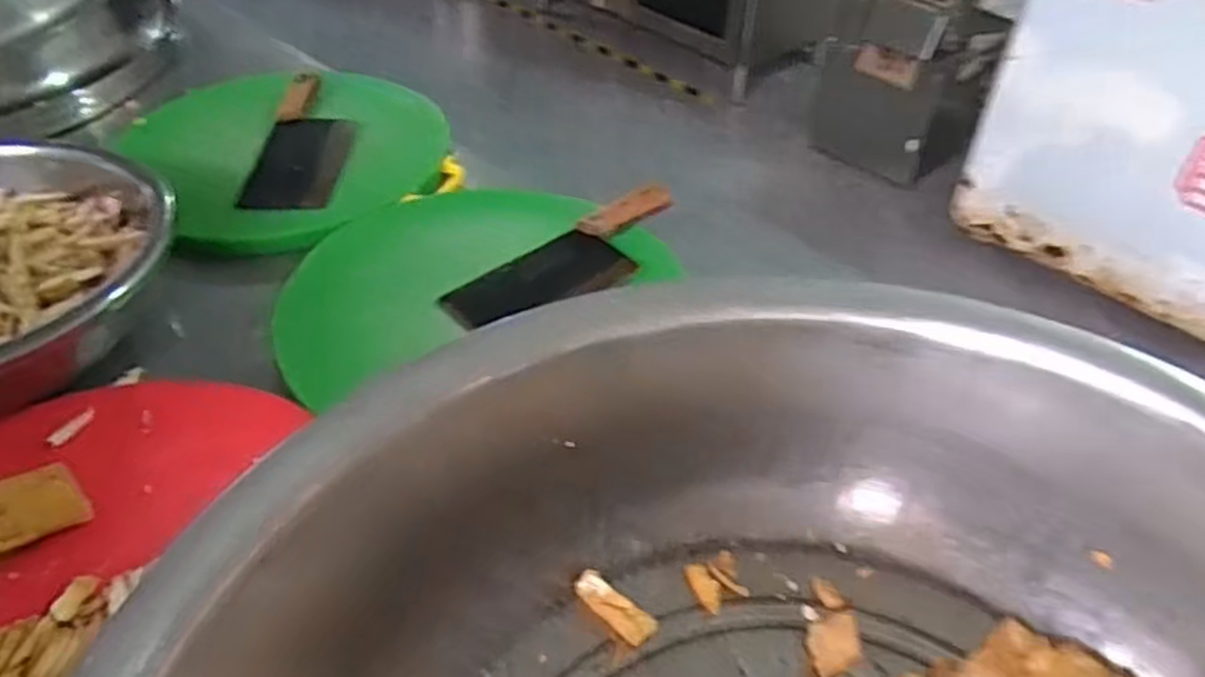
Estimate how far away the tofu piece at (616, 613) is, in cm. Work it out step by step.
Edges: (575, 579), (649, 638)
Physical size ≈ 6.6 cm
Size in the image = √((649 − 575)² + (638 − 579)²) = 95 px
Focal length ≈ 820 px
Depth = focal length × physical size / size in the image = 820 × 6.6 / 95 = 57.0 cm
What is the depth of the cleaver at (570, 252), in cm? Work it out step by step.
Edges: (455, 321), (672, 199)
Physical size ≈ 26.7 cm
Size in the image = √((672 − 455)² + (321 − 199)²) = 249 px
Depth = focal length × physical size / size in the image = 820 × 26.7 / 249 = 87.9 cm
